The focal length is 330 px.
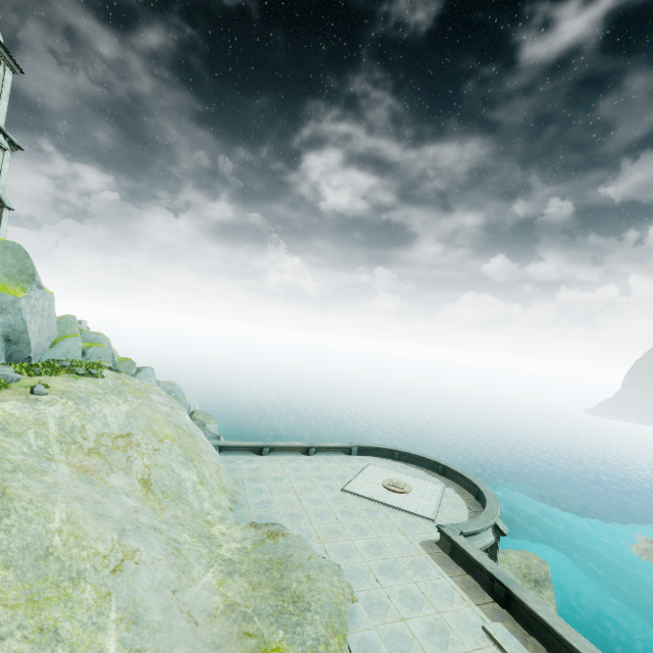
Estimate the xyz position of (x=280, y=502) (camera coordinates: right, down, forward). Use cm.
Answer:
(-259, 982, 1822)

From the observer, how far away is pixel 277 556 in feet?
43.1

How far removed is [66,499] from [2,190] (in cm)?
2724

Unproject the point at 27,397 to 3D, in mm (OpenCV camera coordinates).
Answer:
(-12697, 3007, 13844)

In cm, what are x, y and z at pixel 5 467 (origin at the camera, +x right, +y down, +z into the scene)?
(-918, 404, 934)

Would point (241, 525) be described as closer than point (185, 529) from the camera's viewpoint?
No

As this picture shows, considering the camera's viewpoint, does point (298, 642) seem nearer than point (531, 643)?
Yes

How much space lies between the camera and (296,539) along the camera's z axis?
14516 millimetres

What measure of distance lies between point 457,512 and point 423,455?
7.23m

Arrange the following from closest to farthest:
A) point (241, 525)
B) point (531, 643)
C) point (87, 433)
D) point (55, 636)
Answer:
1. point (55, 636)
2. point (531, 643)
3. point (87, 433)
4. point (241, 525)

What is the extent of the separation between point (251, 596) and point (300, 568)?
219 centimetres

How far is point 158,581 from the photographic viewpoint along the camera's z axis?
391 inches

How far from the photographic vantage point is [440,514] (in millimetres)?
19062

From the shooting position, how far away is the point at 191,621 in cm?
935

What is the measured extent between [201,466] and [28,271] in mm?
14459

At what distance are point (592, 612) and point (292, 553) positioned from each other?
34990 millimetres

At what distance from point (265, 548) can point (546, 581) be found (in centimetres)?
2518

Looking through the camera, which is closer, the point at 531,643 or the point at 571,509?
the point at 531,643

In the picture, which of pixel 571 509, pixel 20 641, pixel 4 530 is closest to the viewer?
pixel 20 641

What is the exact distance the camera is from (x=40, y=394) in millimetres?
14258

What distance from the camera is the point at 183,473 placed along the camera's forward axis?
53.2 feet

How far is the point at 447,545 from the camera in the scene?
51.1 feet

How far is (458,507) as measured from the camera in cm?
2023
